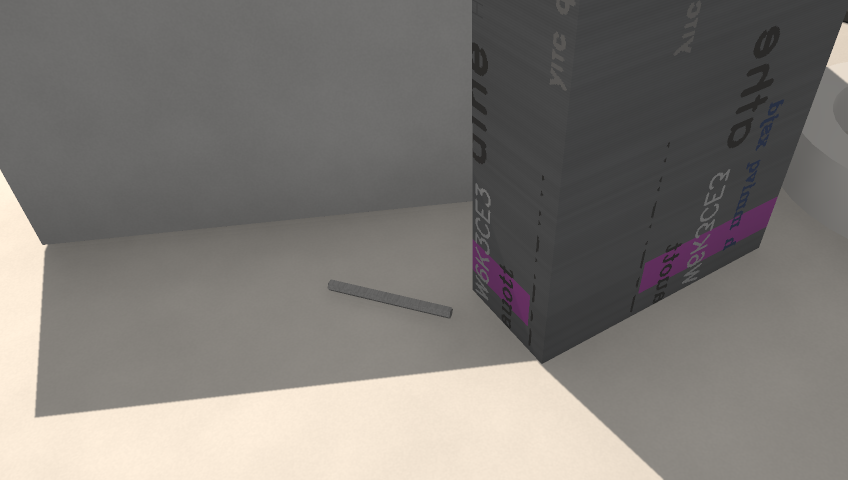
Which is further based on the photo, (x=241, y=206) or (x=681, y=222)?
(x=241, y=206)

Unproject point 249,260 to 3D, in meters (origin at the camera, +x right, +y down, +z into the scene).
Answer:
(-0.062, 0.007, 0.239)

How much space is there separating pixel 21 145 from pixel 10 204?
2.51 inches

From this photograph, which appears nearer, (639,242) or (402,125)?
(639,242)

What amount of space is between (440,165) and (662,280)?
0.282ft

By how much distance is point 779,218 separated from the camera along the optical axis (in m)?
0.24

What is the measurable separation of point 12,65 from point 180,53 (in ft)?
0.16

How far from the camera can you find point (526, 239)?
17.8 centimetres

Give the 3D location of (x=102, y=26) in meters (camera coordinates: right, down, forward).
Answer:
(-0.095, -0.063, 0.199)

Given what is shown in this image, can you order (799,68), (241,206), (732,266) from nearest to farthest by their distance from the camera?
(799,68), (732,266), (241,206)

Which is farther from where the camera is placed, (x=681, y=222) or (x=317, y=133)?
(x=317, y=133)

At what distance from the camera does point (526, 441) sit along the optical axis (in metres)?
0.18

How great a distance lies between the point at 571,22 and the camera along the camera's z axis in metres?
0.13

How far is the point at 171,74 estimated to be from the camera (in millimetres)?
211

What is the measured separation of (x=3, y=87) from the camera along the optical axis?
0.681ft

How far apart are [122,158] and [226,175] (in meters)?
0.03

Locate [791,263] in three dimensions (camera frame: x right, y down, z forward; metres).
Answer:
(0.123, 0.008, 0.225)

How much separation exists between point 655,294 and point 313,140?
0.12 m

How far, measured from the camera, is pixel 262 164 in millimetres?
235

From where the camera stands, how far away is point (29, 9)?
19.3 centimetres

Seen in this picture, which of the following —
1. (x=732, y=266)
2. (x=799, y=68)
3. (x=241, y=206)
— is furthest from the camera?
(x=241, y=206)

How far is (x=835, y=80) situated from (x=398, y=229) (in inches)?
7.22

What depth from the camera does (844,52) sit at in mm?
335
